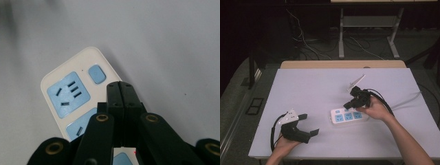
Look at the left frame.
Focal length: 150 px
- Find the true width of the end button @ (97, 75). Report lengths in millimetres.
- 12mm
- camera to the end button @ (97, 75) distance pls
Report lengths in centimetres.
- 13.8cm
